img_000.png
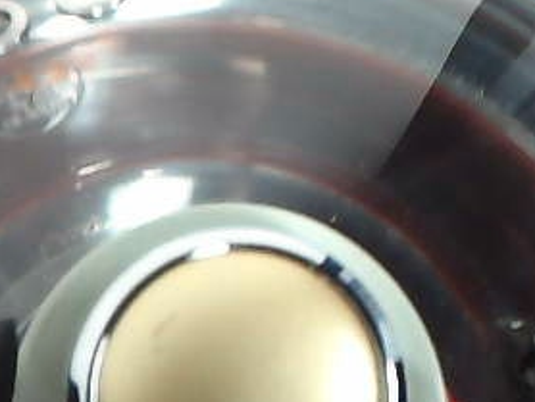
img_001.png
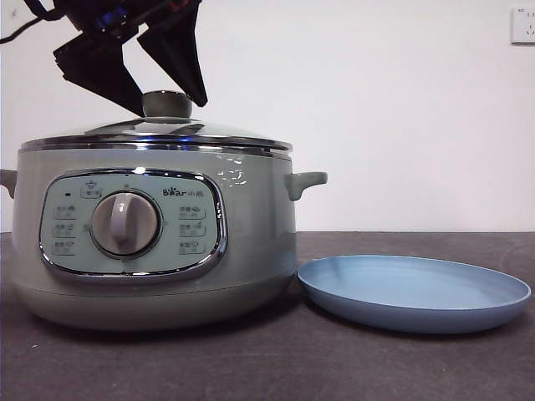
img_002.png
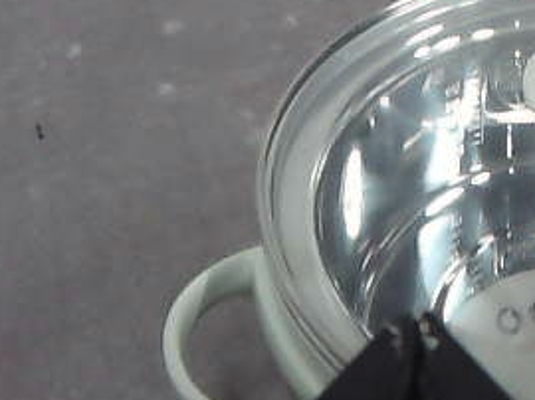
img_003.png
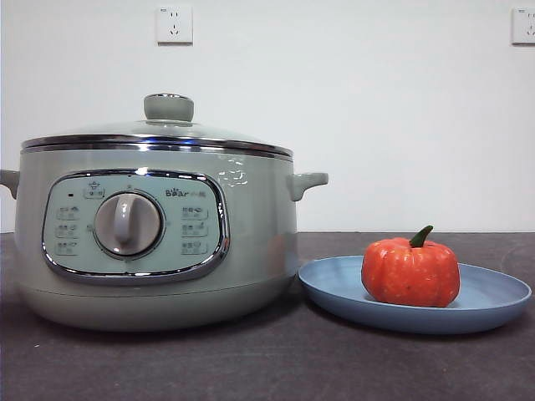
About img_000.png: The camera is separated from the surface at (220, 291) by 12.9 centimetres.
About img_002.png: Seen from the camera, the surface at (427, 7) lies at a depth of 35.5 centimetres.
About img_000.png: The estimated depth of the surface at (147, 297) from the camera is 12.8 centimetres.
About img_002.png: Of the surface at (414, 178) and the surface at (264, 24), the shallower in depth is the surface at (414, 178).
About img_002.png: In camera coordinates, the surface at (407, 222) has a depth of 35.8 centimetres.
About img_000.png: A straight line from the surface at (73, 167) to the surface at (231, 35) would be 5.7 centimetres long.
